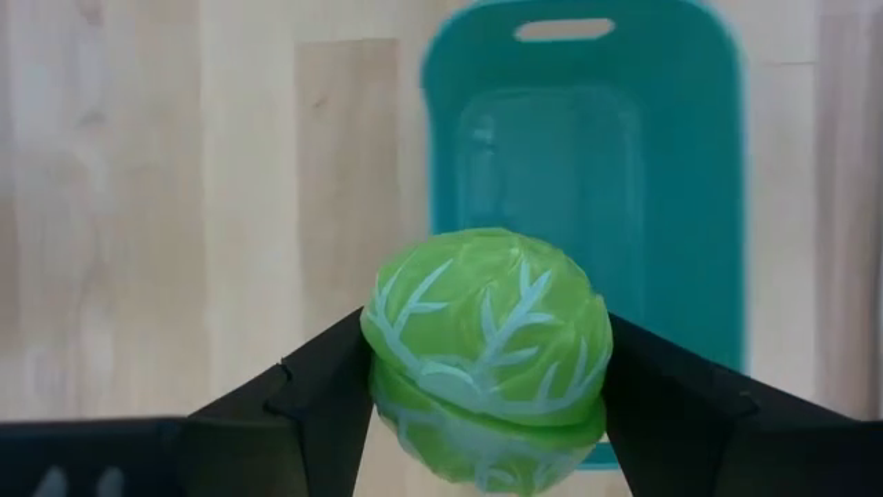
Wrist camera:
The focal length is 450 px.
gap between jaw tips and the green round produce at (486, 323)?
3.3 centimeters.

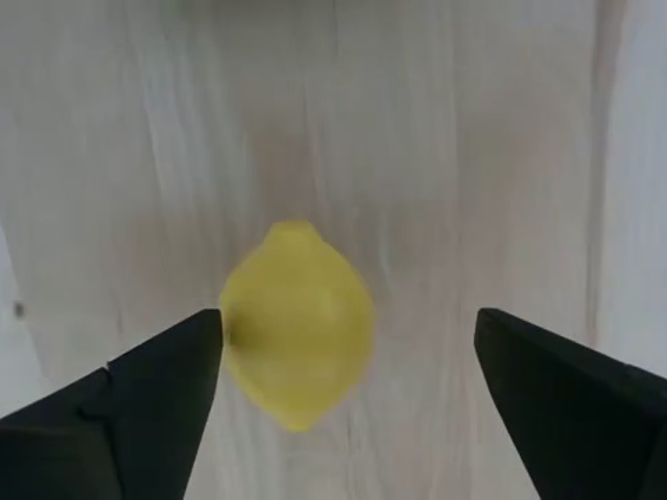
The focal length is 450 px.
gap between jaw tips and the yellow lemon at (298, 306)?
1.6 centimeters.

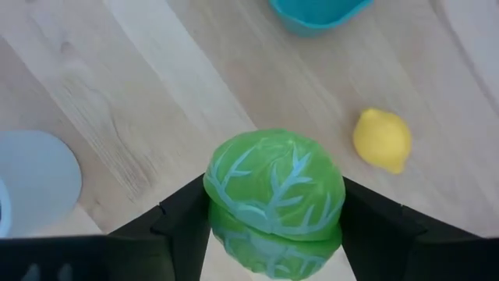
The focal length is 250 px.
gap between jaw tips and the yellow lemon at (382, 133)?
13.2 centimeters.

